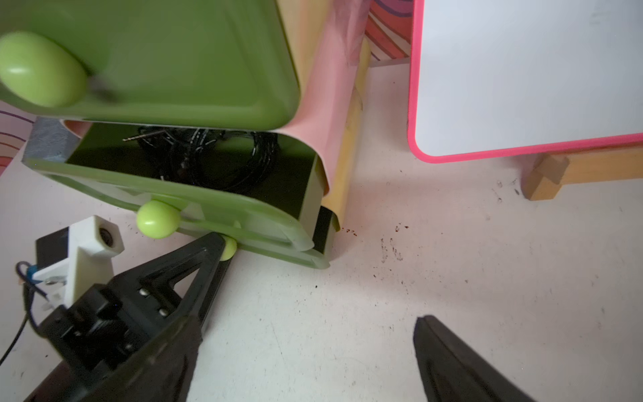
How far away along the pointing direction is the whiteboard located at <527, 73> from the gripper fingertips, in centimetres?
10.5 centimetres
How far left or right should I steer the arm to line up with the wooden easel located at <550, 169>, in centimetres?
Right: 18.0 centimetres
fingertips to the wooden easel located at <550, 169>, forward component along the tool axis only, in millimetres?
100 millimetres
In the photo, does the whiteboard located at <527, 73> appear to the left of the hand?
No
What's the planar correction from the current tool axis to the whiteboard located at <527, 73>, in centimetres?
Right: 14.2 centimetres, then up: 9.2 centimetres
